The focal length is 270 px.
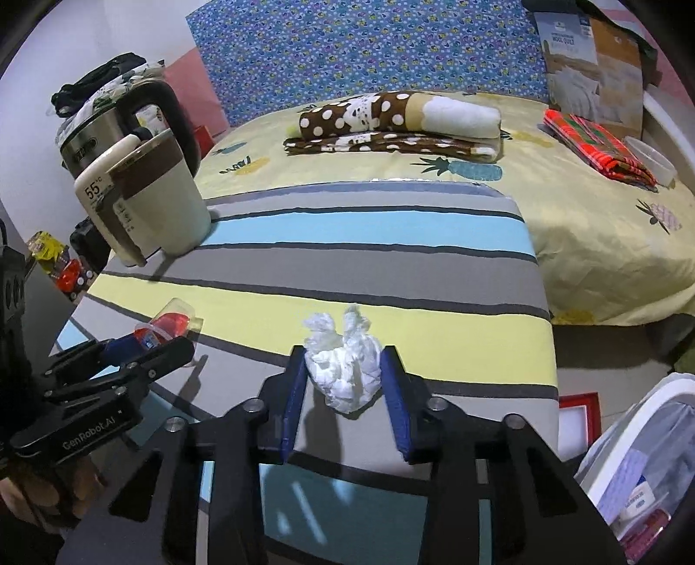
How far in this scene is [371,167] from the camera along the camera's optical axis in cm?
48.3

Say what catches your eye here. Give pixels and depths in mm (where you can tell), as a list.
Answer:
- crumpled tissue [345, 373]: 112 mm
- white bin [630, 440]

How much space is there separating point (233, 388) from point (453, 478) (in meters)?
0.148

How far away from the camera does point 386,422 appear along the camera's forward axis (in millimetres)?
127

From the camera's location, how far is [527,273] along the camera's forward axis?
166 mm

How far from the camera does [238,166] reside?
691 mm

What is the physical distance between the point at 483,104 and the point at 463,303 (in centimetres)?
103.0

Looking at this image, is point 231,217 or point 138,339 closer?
point 138,339

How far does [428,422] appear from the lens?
0.237ft

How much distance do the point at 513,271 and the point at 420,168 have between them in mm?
348

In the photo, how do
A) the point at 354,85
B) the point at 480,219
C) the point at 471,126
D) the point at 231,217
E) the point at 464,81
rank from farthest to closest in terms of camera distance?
the point at 354,85, the point at 464,81, the point at 471,126, the point at 231,217, the point at 480,219

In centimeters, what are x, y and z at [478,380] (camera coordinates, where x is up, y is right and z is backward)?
(-5.1, 7.7, -12.8)

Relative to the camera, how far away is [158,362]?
0.116 metres

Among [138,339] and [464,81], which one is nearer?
[138,339]

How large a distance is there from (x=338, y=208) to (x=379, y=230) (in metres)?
0.062

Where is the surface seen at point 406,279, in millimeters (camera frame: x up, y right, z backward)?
(7, 48, -188)

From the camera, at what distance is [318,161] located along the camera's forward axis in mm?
564

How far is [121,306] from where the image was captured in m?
0.256
